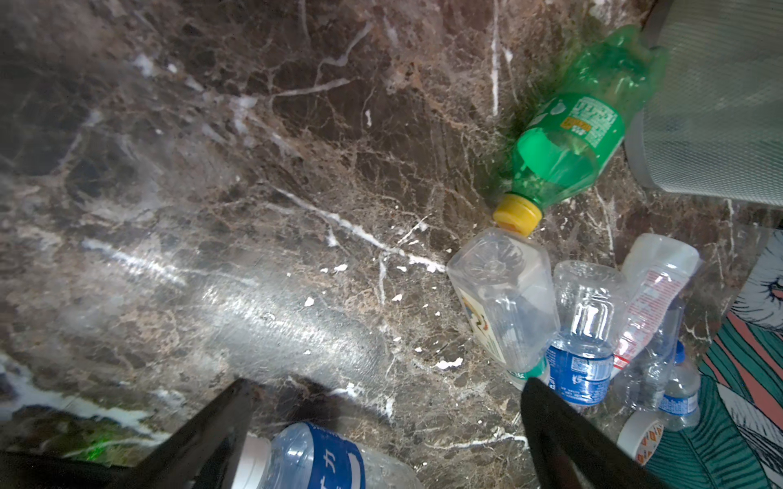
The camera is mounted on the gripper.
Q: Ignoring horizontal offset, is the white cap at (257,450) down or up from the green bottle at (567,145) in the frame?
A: down
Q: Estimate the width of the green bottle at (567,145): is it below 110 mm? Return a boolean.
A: true
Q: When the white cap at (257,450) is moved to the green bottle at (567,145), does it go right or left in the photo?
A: right
